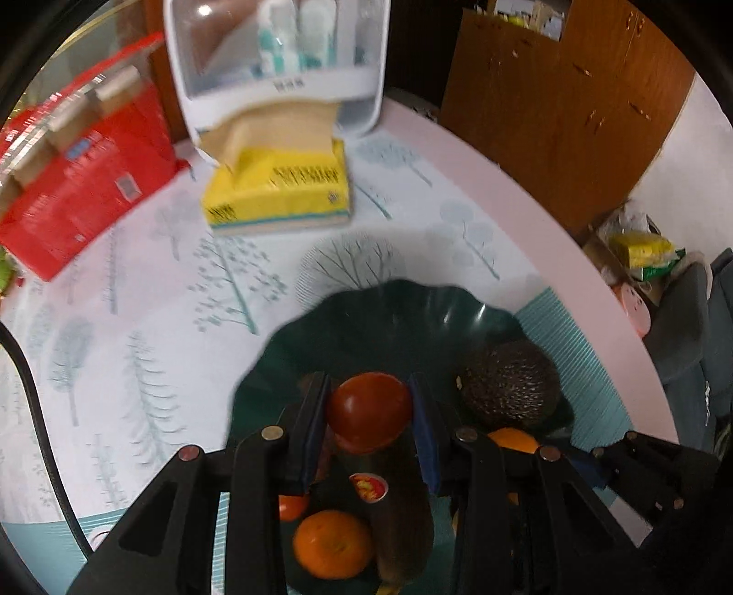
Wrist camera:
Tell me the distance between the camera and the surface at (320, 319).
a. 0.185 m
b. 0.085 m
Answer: a
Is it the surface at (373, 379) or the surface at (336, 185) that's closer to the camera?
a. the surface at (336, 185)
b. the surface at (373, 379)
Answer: b
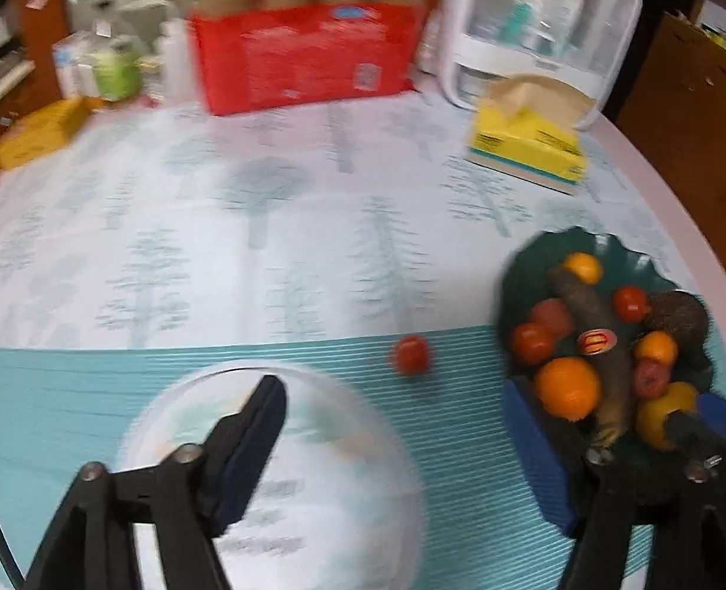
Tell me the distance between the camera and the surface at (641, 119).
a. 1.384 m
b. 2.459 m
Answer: a
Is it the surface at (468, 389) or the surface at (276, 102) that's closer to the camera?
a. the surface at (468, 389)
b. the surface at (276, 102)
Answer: a
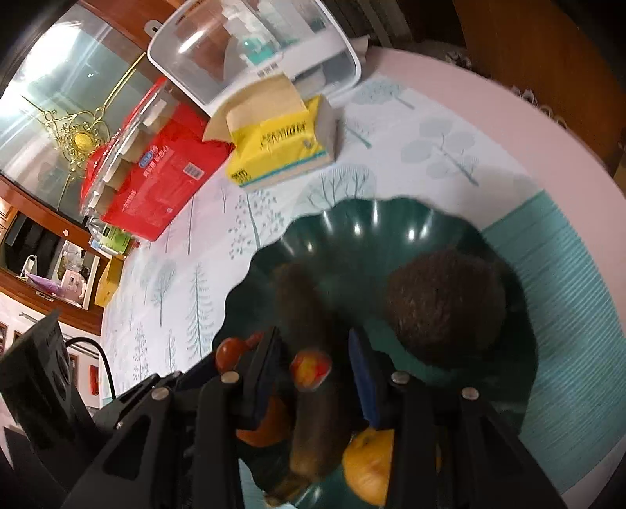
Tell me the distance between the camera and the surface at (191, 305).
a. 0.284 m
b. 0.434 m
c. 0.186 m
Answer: a
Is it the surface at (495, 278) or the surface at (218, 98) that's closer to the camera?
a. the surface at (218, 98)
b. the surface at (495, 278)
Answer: b
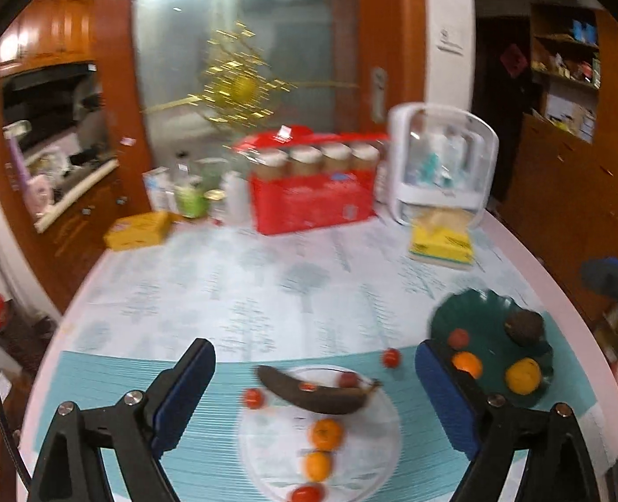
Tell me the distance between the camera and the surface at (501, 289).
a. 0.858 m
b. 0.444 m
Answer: b
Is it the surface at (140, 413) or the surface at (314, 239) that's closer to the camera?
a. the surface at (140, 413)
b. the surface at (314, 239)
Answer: a
